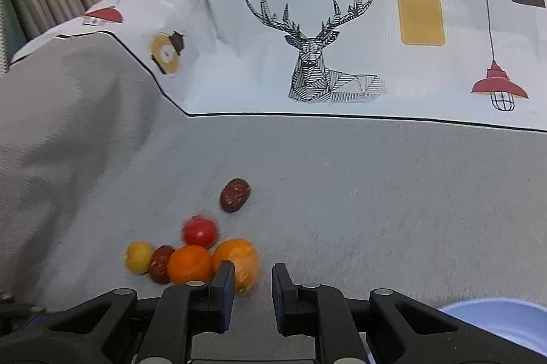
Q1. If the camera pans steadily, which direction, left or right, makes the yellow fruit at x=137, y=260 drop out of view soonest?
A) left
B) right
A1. B

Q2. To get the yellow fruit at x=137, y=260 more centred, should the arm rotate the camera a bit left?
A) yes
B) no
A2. A

